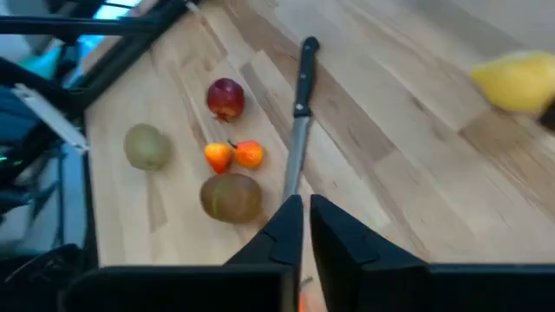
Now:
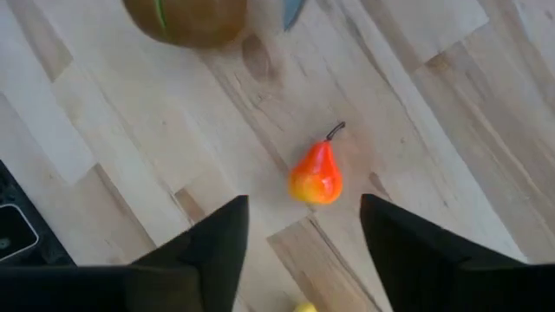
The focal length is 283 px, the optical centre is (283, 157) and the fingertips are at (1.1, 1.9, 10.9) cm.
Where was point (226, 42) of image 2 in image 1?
[248, 221]
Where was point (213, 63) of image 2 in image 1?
[241, 232]
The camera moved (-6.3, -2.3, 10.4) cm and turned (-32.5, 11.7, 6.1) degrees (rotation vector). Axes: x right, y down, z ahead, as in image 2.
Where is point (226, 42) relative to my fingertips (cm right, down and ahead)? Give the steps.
In image 1: (248, 221)
Lens distortion: small
With the camera's turn undone = (248, 221) rotated by (32.5, -11.7, -6.1) degrees = (182, 61)
Parallax in x = 182 - 226 = -44 px
Pixels from centre = 182 - 283 = -101 px
Depth = (focal length * move right - pixels from centre * move ahead) / parallax = (283 * (-6.3) - (-101) * 10.4) / (-44) = (-1782.9 - (-1050.4)) / (-44) = -732.5 / (-44) = 16.6 cm
Right of the camera = (x - centre x) * depth / focal length = (226 - 283) * 16.6 / 283 = -3.3 cm
Down from the camera = (y - centre y) * depth / focal length = (42 - 157) * 16.6 / 283 = -6.7 cm
Offset = (right, down, depth) - fingertips = (-3.3, -6.7, 16.6) - (1.1, 1.9, 10.9) = (-4.4, -8.6, 5.7) cm
Between the fingers? no
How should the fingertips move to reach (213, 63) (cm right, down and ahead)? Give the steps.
In image 1: (241, 232)
Lens distortion: small
With the camera's turn undone = (241, 232) rotated by (32.5, -11.7, -6.1) degrees = (177, 74)
Parallax in x = 177 - 213 = -36 px
Pixels from centre = 177 - 283 = -106 px
Depth = (focal length * move right - pixels from centre * move ahead) / parallax = (283 * (-6.3) - (-106) * 10.4) / (-36) = (-1782.9 - (-1102.4)) / (-36) = -680.5 / (-36) = 18.9 cm
Right of the camera = (x - centre x) * depth / focal length = (213 - 283) * 18.9 / 283 = -4.7 cm
Down from the camera = (y - centre y) * depth / focal length = (63 - 157) * 18.9 / 283 = -6.3 cm
Offset = (right, down, depth) - fingertips = (-4.7, -6.3, 18.9) - (1.1, 1.9, 10.9) = (-5.8, -8.2, 8.0) cm
Between the fingers? no
